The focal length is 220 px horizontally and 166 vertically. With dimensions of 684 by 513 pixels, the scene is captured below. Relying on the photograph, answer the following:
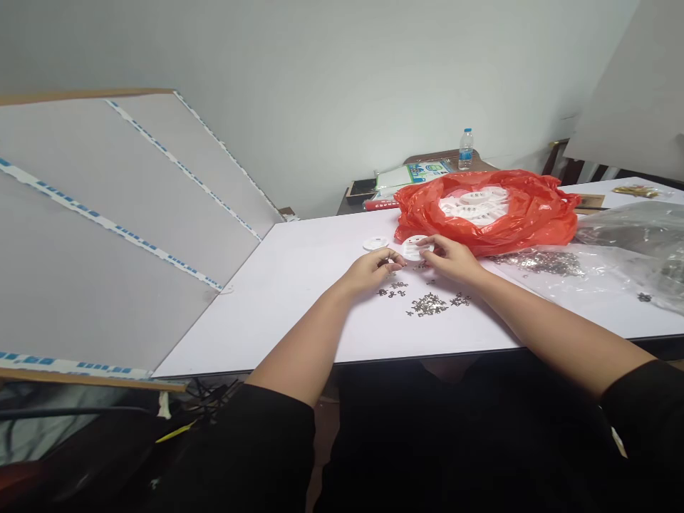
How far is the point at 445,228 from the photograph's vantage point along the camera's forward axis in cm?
37.2

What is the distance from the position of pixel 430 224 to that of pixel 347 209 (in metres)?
0.742

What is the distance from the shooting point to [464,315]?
13.08 inches

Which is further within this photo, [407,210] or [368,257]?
[407,210]

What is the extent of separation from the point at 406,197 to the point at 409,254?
23.7 centimetres

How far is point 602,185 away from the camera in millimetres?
528

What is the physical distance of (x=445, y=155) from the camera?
1.241 m

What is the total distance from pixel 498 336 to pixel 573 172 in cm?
161.5

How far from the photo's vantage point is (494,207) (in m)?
0.447

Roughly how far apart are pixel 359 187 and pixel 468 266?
1.098m

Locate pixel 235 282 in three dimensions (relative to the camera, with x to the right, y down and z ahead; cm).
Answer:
(-24.7, 8.4, 61.7)

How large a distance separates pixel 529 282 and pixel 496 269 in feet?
0.202

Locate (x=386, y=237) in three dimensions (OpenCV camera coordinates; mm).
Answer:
(117, -65, 576)

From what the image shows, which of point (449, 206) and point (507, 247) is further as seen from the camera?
point (449, 206)

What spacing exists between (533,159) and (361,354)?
1572mm

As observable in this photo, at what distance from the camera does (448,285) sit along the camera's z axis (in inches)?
15.49

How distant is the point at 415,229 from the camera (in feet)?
1.608

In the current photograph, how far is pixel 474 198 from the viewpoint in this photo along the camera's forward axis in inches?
19.23

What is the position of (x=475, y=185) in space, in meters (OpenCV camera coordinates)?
(0.351, -0.254, 0.532)

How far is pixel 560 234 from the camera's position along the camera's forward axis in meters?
0.348
